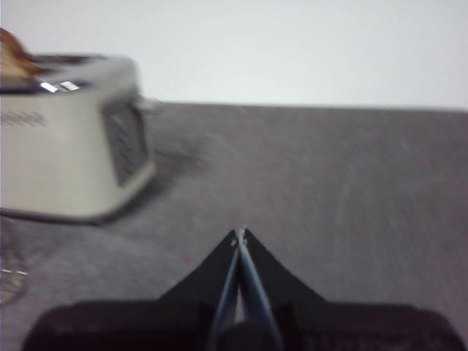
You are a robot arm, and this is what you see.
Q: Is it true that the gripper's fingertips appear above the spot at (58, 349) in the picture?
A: Yes.
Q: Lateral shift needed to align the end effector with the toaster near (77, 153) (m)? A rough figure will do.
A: Left: 0.17 meters.
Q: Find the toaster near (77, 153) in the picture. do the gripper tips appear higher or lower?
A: Lower.
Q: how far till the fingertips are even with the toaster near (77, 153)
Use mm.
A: 232 millimeters.
